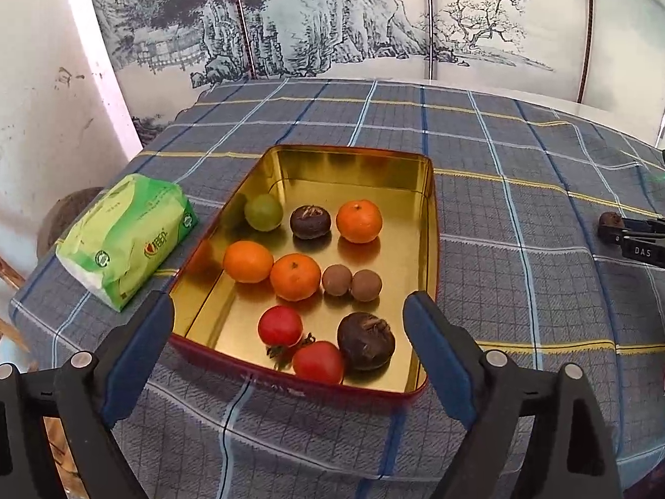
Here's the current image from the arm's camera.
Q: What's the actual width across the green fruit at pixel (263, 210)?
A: My estimate is 35 millimeters.
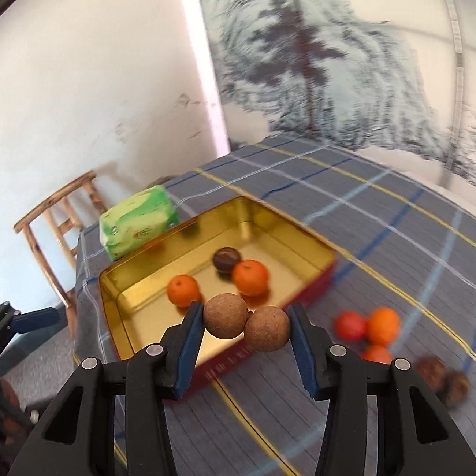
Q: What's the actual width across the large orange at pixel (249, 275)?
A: My estimate is 41 millimeters.
